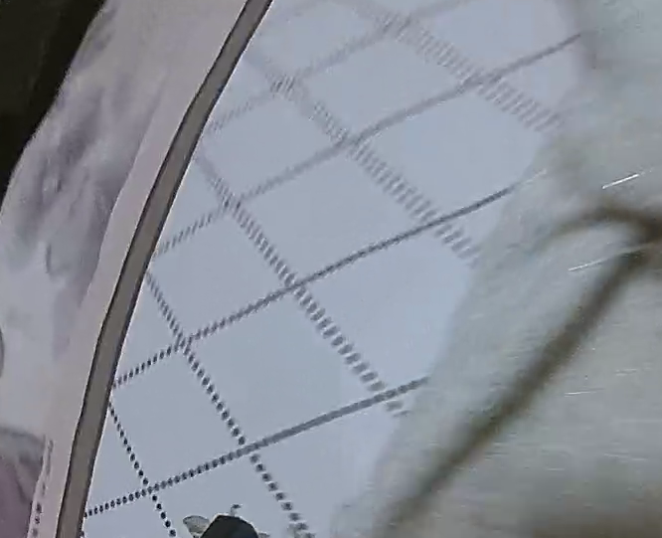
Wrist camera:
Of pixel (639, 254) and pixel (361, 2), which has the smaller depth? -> pixel (639, 254)
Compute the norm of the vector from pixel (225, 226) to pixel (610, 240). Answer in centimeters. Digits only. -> 18.0
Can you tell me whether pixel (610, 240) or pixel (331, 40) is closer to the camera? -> pixel (610, 240)
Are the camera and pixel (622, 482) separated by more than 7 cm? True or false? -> true
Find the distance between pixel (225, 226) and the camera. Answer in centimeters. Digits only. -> 29.4
